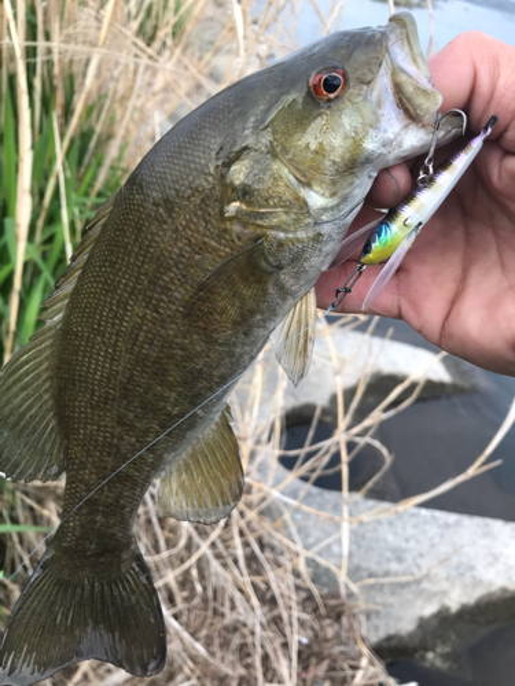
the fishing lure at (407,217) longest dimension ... 8.5 cm
